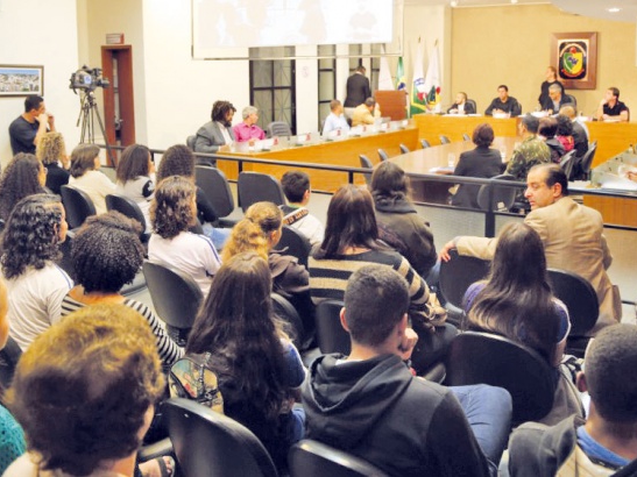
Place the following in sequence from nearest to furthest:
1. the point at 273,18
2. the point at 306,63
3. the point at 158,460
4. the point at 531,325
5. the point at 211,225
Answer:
the point at 158,460 → the point at 531,325 → the point at 211,225 → the point at 273,18 → the point at 306,63

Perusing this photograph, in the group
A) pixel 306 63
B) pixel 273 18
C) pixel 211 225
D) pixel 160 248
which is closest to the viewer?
pixel 160 248

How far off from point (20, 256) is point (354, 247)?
1.31 m

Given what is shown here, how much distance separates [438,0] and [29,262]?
40.6 ft

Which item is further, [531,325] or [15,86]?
[15,86]

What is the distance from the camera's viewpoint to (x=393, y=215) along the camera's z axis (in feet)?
14.4

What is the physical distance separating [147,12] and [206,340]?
9.59m

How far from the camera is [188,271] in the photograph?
13.1ft

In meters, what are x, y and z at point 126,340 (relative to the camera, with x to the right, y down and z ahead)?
(-0.33, 0.18, 1.49)

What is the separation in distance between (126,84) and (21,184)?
725cm

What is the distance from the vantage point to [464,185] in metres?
6.49

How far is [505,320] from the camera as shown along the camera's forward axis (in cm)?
300

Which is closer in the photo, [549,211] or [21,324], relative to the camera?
[21,324]

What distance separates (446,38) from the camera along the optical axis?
18093 millimetres

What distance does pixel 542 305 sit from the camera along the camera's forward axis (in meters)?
2.96

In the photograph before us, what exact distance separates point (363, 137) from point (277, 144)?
2112mm

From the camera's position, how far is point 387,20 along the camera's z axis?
8332 millimetres

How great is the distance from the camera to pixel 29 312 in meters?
3.14

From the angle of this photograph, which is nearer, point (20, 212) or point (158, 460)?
point (158, 460)

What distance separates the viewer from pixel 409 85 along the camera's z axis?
18317 mm

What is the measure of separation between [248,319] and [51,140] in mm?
4574

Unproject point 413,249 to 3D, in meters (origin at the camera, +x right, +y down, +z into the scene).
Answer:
(0.47, 0.05, 4.29)

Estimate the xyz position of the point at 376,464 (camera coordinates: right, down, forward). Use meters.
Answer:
(0.14, 0.54, 2.05)
